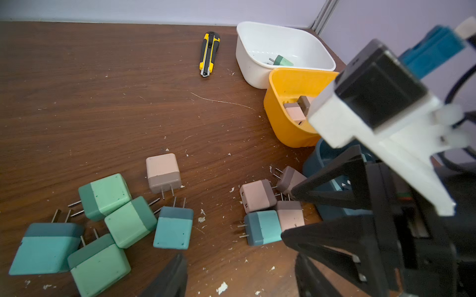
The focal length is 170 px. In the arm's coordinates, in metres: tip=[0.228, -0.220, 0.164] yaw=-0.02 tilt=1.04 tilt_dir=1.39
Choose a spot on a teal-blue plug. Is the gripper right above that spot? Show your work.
Teal-blue plug: at (50, 241)
Spot straight below the gripper: (208, 265)
Error right in the picture ≈ -0.167 m
Error up in the picture ≈ 0.017 m
Picture right, in the arm's axes = (cos(yaw), sin(yaw)) = (cos(-0.02), sin(-0.02)) = (1.000, -0.020)
Picture up, in the arm's axes = (-sin(yaw), cos(yaw)) = (0.020, 1.000)
Move = error right × picture right + error up × picture up = -0.167 × (1.000, -0.020) + 0.017 × (0.020, 1.000) = (-0.167, 0.020) m
New position = tip + move = (0.228, -0.220) + (-0.167, 0.020) = (0.061, -0.200) m
Distance to move = √((-0.167)² + 0.020²) = 0.168 m
Lined up (within 0.02 m)? 0.168 ≥ 0.02, so no
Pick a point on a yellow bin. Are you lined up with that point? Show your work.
Yellow bin: at (293, 83)
Spot straight below the gripper: (208, 265)
Error right in the picture ≈ 0.156 m
Error up in the picture ≈ 0.339 m
Picture right, in the arm's axes = (cos(yaw), sin(yaw)) = (cos(-0.02), sin(-0.02)) = (1.000, -0.020)
Picture up, in the arm's axes = (-sin(yaw), cos(yaw)) = (0.020, 1.000)
Move = error right × picture right + error up × picture up = 0.156 × (1.000, -0.020) + 0.339 × (0.020, 1.000) = (0.163, 0.336) m
New position = tip + move = (0.228, -0.220) + (0.163, 0.336) = (0.391, 0.116) m
Distance to move = √(0.163² + 0.336²) = 0.373 m
Lined up (within 0.02 m)? 0.373 ≥ 0.02, so no
